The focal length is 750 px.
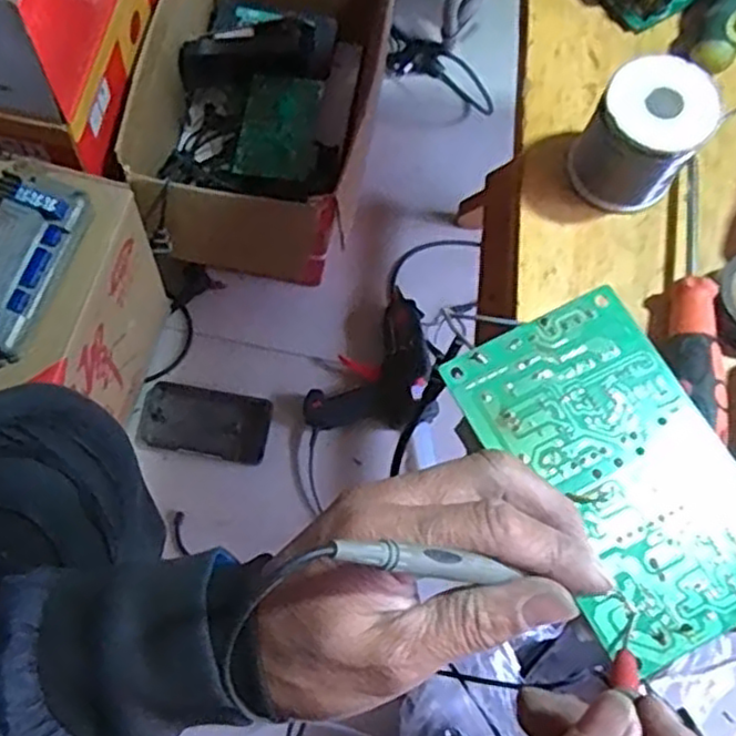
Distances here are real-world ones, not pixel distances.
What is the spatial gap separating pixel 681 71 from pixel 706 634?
257 mm

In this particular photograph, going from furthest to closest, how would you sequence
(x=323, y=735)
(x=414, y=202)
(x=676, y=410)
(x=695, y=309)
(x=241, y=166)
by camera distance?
(x=414, y=202)
(x=241, y=166)
(x=323, y=735)
(x=695, y=309)
(x=676, y=410)

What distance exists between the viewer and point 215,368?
0.921 metres

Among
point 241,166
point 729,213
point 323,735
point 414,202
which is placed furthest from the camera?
point 414,202

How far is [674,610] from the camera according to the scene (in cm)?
31.2

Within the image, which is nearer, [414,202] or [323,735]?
[323,735]

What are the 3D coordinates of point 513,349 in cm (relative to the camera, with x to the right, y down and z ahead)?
(6.2, -0.7, 34.5)

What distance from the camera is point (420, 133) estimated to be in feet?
3.561

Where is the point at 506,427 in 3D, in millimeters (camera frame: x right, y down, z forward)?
(58, 27, 333)

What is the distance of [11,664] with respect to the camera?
258 mm

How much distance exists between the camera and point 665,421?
340 millimetres

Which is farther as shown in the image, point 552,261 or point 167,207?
point 167,207

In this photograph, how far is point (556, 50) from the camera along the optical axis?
0.452 m

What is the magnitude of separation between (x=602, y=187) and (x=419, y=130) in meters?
0.721

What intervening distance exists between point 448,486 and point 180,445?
661mm

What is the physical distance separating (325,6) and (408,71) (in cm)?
14.7

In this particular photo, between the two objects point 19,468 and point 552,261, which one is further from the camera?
point 552,261

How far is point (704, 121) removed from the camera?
1.245 ft

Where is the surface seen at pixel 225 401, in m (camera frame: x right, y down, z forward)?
(-0.178, 0.043, 0.900)

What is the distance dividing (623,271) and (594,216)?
0.034 metres

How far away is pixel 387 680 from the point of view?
0.253m

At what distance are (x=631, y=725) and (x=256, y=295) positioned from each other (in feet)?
2.513

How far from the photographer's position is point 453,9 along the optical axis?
1013 millimetres
